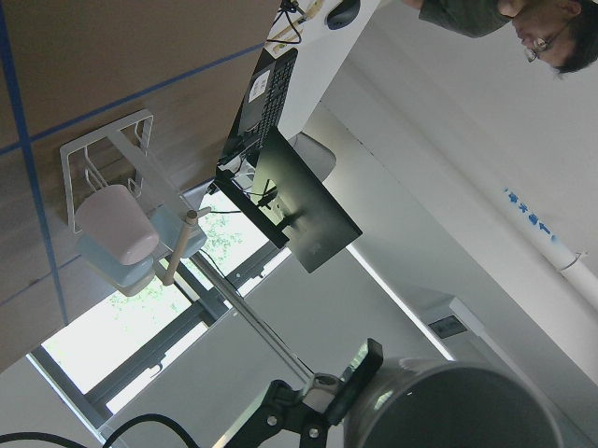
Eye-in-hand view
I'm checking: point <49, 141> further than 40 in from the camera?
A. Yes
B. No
B
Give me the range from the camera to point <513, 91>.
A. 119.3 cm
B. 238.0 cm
B
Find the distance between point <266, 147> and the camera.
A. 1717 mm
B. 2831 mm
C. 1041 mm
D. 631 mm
C
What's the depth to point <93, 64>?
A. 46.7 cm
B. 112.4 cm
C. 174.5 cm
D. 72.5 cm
A
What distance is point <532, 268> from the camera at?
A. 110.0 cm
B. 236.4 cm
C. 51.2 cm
B
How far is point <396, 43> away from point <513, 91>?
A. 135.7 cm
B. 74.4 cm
B
